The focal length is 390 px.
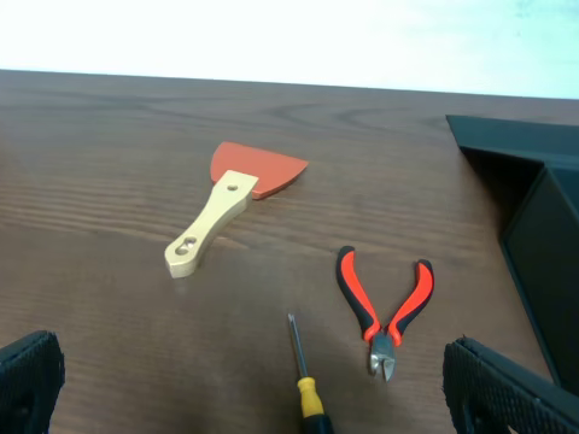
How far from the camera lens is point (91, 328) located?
0.258 m

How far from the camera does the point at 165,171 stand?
40.5 centimetres

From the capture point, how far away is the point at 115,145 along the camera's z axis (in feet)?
1.444

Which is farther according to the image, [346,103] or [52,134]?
[346,103]

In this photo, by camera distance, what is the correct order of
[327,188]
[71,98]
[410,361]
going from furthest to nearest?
[71,98] > [327,188] > [410,361]

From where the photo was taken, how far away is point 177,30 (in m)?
0.556

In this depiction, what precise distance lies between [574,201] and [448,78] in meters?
0.331

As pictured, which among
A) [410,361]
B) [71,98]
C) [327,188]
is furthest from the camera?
[71,98]

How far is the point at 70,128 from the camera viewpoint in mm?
464

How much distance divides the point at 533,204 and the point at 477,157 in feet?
0.539

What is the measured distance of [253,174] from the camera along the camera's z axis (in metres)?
0.384

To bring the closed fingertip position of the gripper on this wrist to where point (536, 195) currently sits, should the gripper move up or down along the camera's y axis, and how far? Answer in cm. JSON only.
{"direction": "up", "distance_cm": 5.0}

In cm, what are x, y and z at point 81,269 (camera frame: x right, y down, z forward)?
(-16.5, 4.2, 29.7)

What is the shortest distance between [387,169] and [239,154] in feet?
0.521

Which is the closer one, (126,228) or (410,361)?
(410,361)

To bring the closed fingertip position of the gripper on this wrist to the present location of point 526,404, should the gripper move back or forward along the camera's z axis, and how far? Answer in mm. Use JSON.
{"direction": "back", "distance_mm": 23}

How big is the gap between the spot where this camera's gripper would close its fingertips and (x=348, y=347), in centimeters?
18.3

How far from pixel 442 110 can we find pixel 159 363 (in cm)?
48.1

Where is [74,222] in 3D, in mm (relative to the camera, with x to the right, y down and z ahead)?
(-194, 5, 336)

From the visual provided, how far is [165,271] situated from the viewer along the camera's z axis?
0.988 ft

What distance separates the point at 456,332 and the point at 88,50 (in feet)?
2.036

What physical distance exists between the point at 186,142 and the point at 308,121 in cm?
15.8

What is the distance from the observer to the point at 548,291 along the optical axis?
0.277 metres

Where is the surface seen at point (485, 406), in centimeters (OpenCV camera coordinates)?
(4.0, 3.9, 8.3)

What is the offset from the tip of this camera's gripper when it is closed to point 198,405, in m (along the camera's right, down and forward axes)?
(-0.044, 0.078, 0.132)

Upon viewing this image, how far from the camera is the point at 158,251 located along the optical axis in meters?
0.318

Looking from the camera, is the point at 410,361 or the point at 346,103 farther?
the point at 346,103
